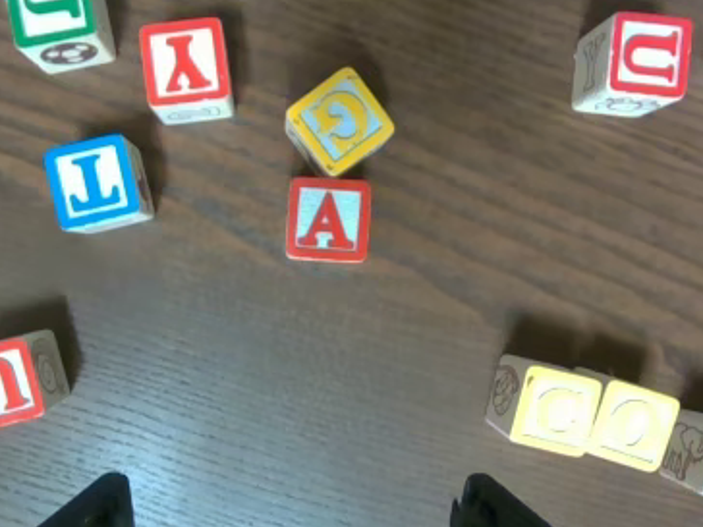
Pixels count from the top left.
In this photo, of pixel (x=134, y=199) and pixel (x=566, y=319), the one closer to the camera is pixel (x=134, y=199).
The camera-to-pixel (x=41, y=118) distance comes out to 25 cm.
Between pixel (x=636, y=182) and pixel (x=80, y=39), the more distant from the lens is pixel (x=636, y=182).
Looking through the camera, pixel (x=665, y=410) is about 25 cm away.
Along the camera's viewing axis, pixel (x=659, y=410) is 25 cm out.
